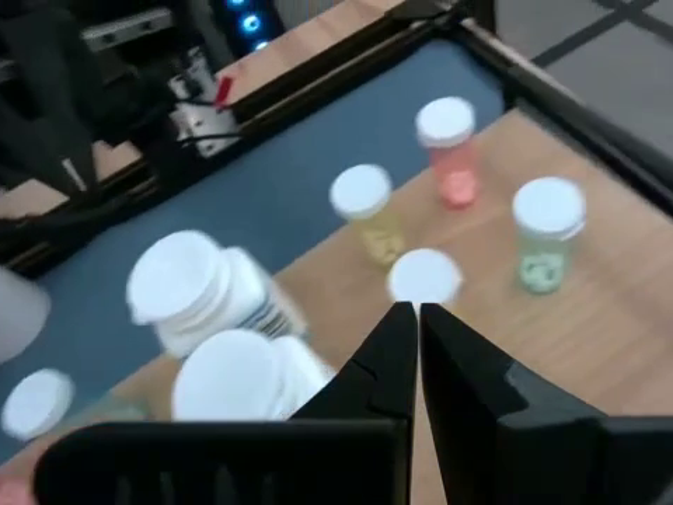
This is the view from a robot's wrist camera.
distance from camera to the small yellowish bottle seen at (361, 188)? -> Depth: 0.206 metres.
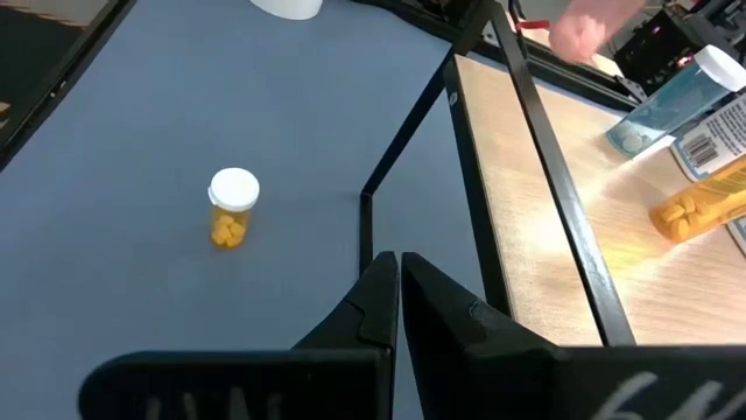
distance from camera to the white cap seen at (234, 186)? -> Depth: 0.214 metres.
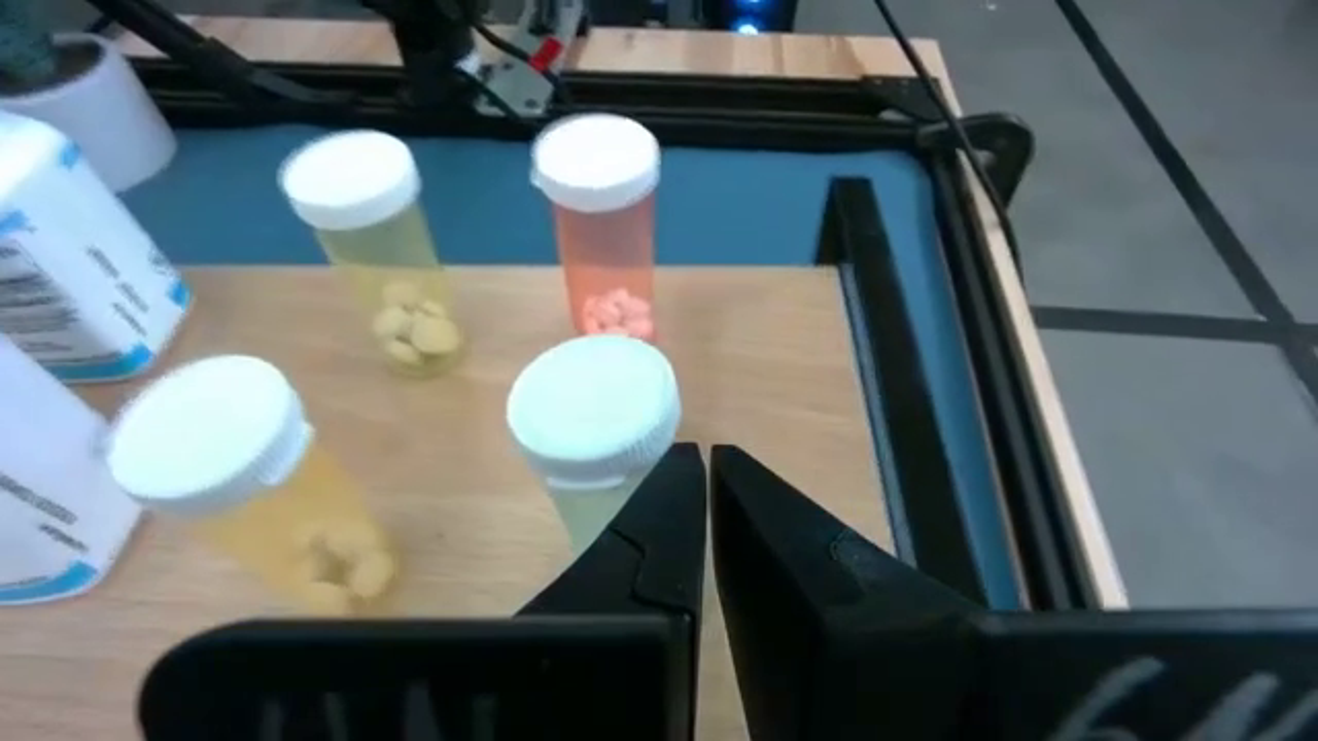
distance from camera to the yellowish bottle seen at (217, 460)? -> Depth: 0.100 metres.
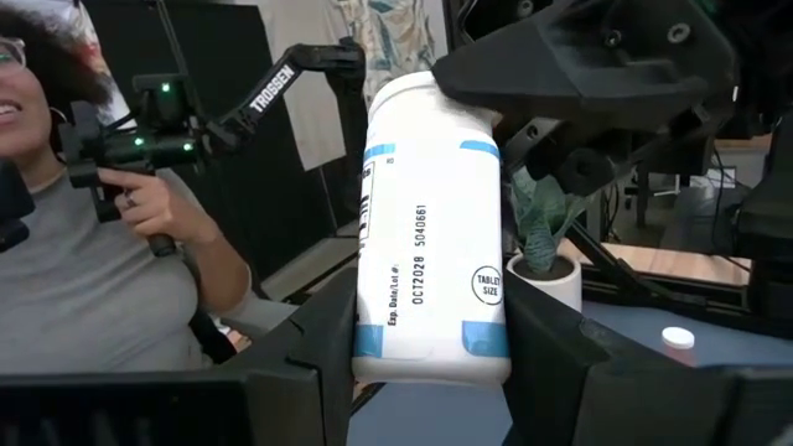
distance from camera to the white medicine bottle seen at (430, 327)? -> Depth: 0.086 metres.
